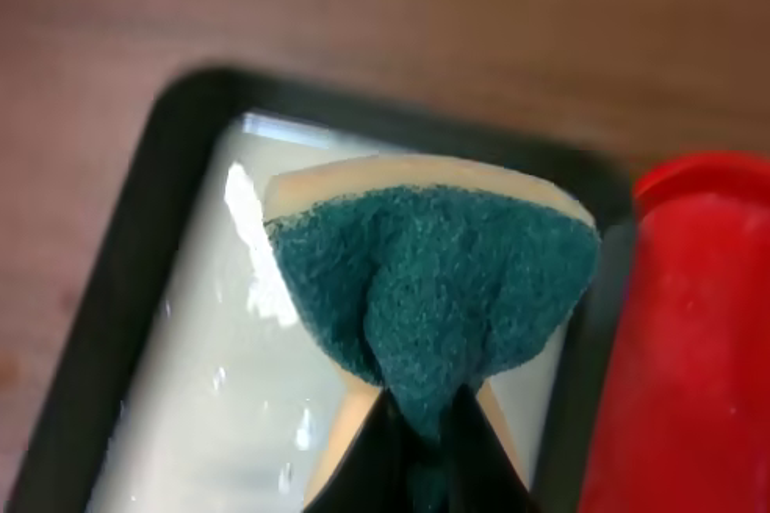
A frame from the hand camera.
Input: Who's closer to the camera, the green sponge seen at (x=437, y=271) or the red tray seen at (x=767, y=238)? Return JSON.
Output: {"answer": "green sponge"}
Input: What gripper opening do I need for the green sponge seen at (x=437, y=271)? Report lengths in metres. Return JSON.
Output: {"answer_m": 0.039}
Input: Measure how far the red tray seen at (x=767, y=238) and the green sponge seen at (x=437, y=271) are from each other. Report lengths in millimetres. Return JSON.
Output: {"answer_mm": 198}
